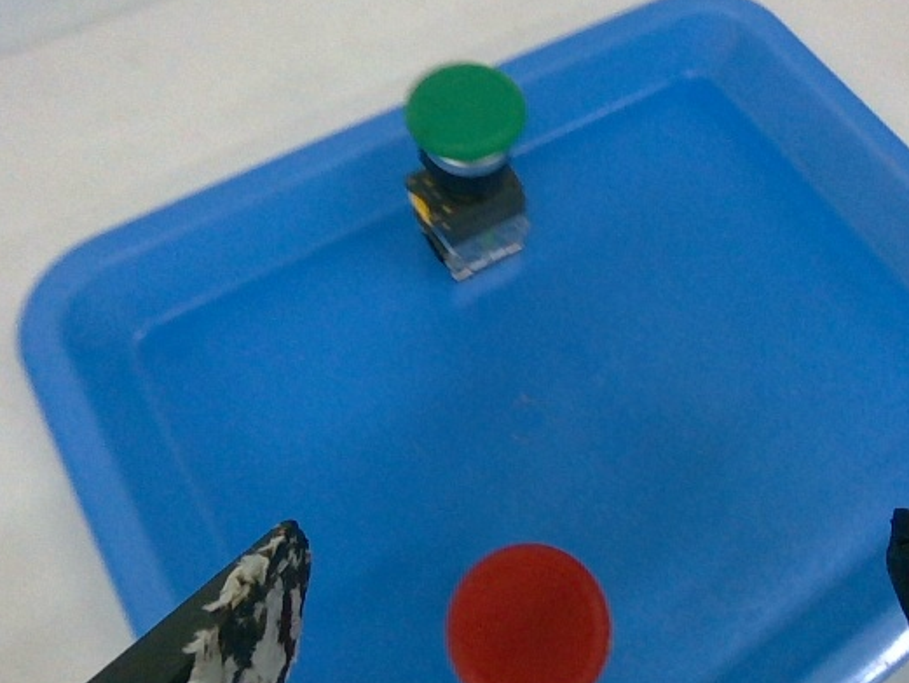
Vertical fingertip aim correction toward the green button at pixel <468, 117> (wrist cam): up
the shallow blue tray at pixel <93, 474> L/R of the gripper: left
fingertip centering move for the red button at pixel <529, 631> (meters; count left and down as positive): 0.012, 0.059
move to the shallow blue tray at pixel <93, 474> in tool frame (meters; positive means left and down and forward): 0.143, 0.059, 0.094
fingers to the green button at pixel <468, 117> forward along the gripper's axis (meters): 0.153
